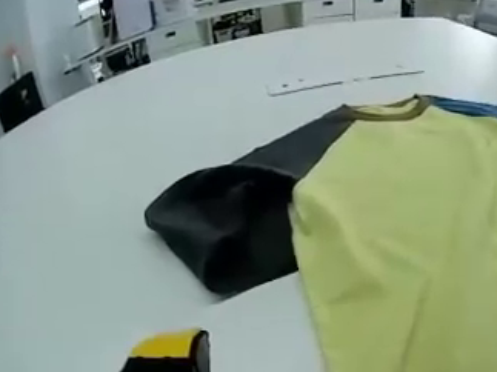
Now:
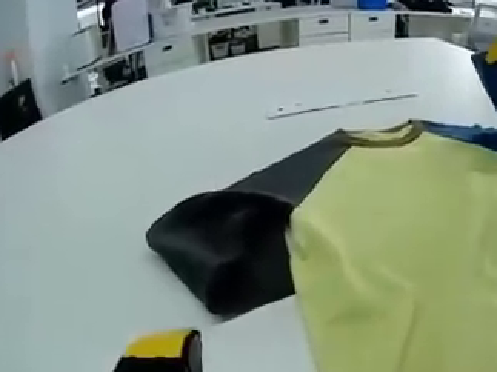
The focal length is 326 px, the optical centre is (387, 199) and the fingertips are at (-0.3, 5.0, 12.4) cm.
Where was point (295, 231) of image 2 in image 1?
[297, 205]
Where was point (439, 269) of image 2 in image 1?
[447, 243]
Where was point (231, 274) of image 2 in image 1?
[230, 250]
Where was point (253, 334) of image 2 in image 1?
[254, 313]
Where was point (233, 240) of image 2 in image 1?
[232, 214]
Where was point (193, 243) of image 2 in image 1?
[192, 220]
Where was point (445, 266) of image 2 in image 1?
[454, 240]
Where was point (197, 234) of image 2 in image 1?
[196, 210]
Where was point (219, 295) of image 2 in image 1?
[217, 273]
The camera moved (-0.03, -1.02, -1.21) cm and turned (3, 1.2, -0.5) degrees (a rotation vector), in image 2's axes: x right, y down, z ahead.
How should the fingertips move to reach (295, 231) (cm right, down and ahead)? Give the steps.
Same point in image 1: (297, 205)
Lens distortion: small
With the camera's turn undone = (297, 205) rotated by (-3, -1.2, 0.5) degrees = (289, 221)
Shift in y = 221 - 231 = -10 px
Pixels from centre = 221 - 199 = 22 px
Depth = (focal length × move down - pixels from centre × move ahead) / shift = (326 × (-1.02) - 22 × (-1.21)) / (-10) = (-332.52 - (-26.62)) / (-10) = -305.9 / (-10) = 30.6 cm
Right of the camera ≈ -8.9 cm
Down from the camera ≈ 3.0 cm
Offset = (right, down, depth) - fingertips = (-8.9, 3.0, 30.6) - (-0.3, 5.0, 12.4) = (-8.6, -2.0, 18.2) cm
Between the fingers? no
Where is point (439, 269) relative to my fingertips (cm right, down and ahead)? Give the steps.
Same point in image 1: (447, 243)
Lens distortion: small
With the camera's turn undone = (447, 243) rotated by (-3, -1.2, 0.5) degrees = (440, 261)
Shift in y = 261 - 269 = -8 px, too small to triangulate
Depth ≈ 27.7 cm
Right of the camera ≈ 4.6 cm
Down from the camera ≈ 6.1 cm
Offset = (right, down, depth) - fingertips = (4.6, 6.1, 27.7) - (-0.3, 5.0, 12.4) = (4.9, 1.1, 15.3) cm
Between the fingers? no
